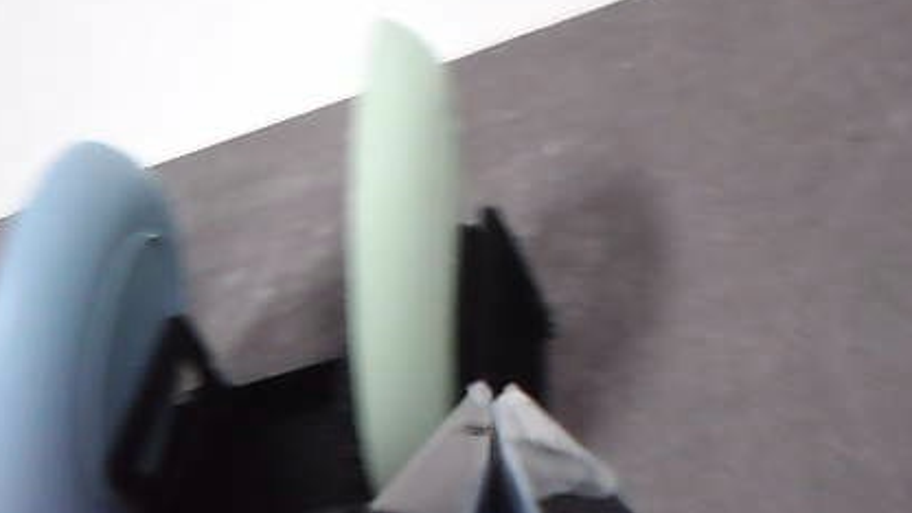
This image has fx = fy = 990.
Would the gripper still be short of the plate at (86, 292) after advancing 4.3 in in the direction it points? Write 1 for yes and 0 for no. 1
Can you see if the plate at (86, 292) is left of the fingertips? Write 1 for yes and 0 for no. 1
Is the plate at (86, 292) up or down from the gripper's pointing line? down
